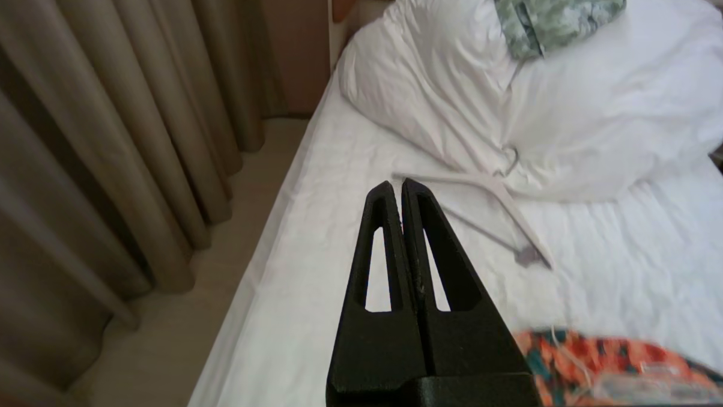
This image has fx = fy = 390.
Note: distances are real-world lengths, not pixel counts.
the point at (54, 192)–the point at (650, 338) distance: 1.51 metres
spatial distance the point at (111, 334) to the point at (651, 109): 1.81 metres
the point at (650, 338) camera distance: 0.73 metres
less depth (the point at (651, 109) vs the point at (54, 192)): The point at (651, 109)
nearer item, the point at (111, 334) vs the point at (394, 30): The point at (394, 30)
camera range to the point at (663, 287): 0.82 metres
the point at (579, 194) camera distance: 0.98 metres
range the point at (663, 287) to the point at (394, 30): 0.94 metres
